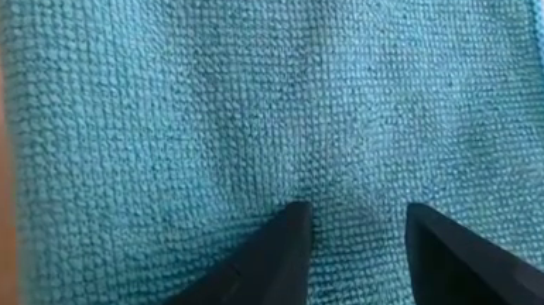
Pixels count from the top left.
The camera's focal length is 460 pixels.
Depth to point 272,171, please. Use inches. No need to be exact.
about 4 in
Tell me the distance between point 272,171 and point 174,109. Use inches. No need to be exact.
about 1 in
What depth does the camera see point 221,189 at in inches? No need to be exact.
about 4 in
